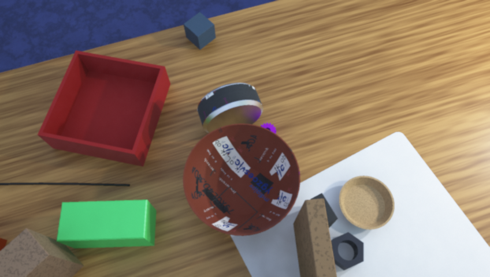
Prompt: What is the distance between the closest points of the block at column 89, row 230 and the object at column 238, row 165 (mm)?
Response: 46

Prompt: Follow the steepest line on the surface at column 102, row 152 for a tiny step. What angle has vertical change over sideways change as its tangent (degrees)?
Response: 90

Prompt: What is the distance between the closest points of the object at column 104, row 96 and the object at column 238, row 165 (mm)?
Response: 72

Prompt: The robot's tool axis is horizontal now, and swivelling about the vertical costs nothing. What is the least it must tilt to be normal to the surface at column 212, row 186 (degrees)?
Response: 45

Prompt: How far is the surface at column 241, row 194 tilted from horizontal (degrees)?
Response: 0

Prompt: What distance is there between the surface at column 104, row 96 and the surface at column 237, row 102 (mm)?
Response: 223

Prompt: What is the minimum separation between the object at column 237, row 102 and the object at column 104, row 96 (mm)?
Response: 62

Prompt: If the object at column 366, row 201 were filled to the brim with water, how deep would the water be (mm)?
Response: 11

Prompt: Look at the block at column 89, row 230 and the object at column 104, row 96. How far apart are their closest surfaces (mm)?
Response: 63

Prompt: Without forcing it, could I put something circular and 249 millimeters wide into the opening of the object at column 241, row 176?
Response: No

